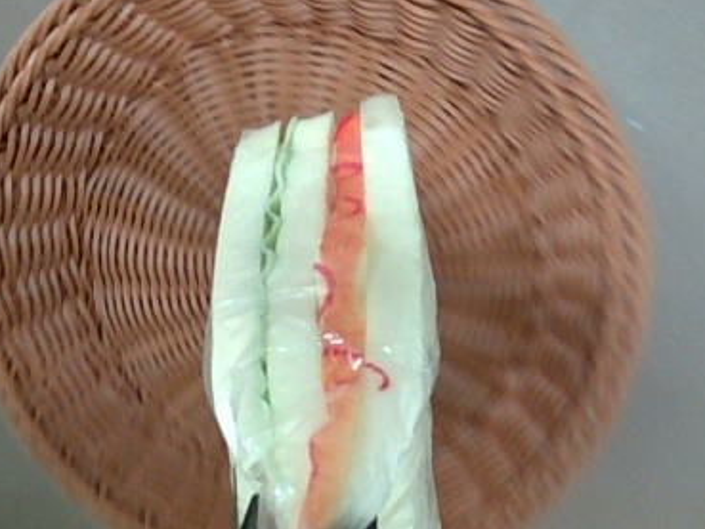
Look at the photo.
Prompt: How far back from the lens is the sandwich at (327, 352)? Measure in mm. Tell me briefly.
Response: I'd say 154 millimeters.

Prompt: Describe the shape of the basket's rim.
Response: The basket's rim is round.

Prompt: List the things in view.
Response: A sandwich in clear plastic wrap, a woven basket, a grey surface and the dark tips of a gripper are in view.

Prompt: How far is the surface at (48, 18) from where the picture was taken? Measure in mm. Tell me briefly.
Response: Around 297 millimeters.

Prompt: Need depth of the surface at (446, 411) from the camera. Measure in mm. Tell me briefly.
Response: Estimated at 358 millimeters.

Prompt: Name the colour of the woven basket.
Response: Orange-brown

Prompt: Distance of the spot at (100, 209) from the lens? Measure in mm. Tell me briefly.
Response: I'd say 357 millimeters.

